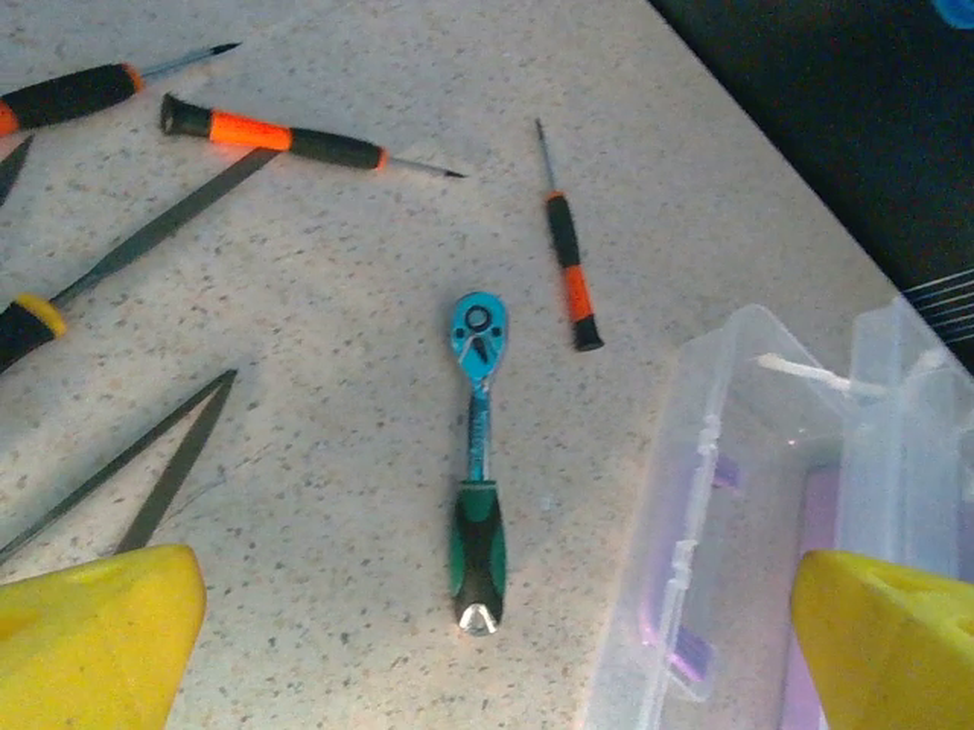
To get my fingers lined up with the teal-handled ratchet at [478, 327], which way and how far do I move sideways?
=> Left: 0.9 centimetres.
Could you estimate how far the thin black-and-orange screwdriver at [76, 95] is from the fingertips of the gripper?
=> 23.0 centimetres.
Would the gripper still be short of the teal-handled ratchet at [478, 327] after advancing 10 centimetres in the direction it points?
=> Yes.
